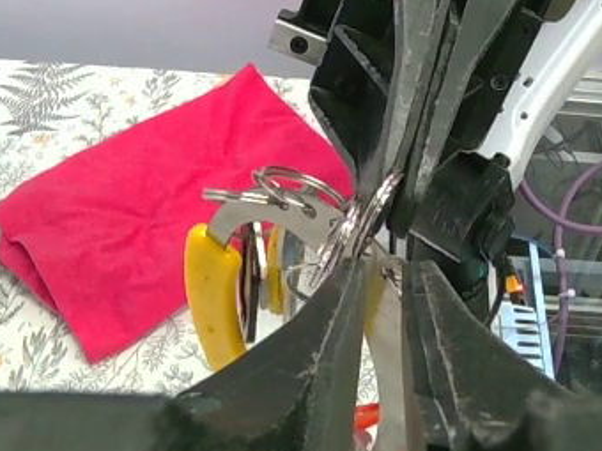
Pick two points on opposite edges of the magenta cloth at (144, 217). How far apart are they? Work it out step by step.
Physical size ≈ 29.6 cm
Edge pixels: (35, 294), (295, 113)
Size in pixels = √((295 − 35)² + (294 − 113)²) = 317 px
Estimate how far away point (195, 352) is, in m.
0.536
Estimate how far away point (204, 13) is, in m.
0.773
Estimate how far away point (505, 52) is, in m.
0.216
